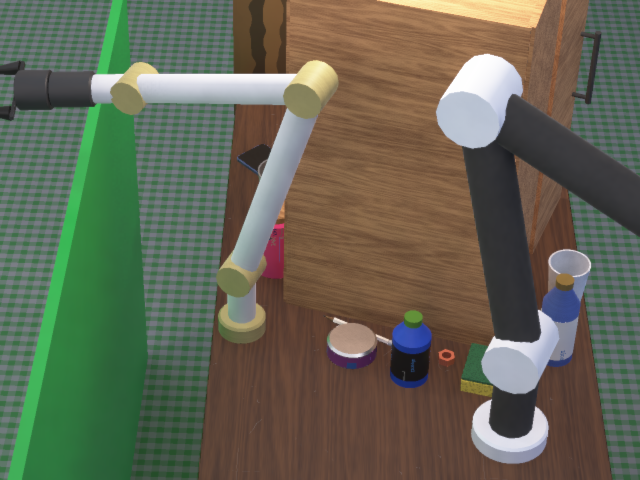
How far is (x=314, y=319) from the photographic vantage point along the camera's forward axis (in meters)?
2.902

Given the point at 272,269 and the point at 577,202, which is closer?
the point at 272,269

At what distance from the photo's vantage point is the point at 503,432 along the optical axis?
264.2 cm

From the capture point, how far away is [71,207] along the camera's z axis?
2.807m

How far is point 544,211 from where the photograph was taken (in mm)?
3048

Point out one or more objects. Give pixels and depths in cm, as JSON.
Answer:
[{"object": "can", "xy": [351, 346], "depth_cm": 280.0}]

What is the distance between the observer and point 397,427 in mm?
2707

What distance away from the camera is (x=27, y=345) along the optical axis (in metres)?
4.036

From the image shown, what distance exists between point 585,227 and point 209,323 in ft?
3.462

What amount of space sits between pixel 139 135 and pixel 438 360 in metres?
2.067

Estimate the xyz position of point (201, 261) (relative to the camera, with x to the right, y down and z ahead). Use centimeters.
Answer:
(-30.4, 5.5, 429.1)

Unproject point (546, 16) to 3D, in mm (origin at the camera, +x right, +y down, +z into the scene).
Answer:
(345, -340, 2543)

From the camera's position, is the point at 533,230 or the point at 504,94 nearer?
the point at 504,94

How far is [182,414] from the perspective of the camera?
387.0 cm

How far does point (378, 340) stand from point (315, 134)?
0.399 meters

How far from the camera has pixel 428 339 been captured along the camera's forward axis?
8.959 ft

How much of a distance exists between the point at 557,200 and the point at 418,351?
1.893 ft
